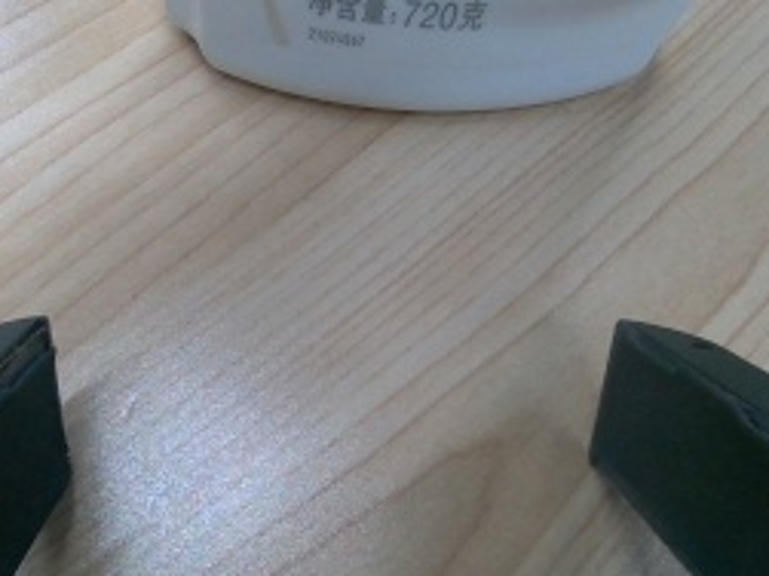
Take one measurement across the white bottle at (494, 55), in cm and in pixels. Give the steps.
Actual span ≈ 8.8 cm
Endpoints: (206, 55), (651, 55)
Apparent span = 651 - 206 = 445 px
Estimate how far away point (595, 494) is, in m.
0.101
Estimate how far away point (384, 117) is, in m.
0.132
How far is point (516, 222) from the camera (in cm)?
12.2
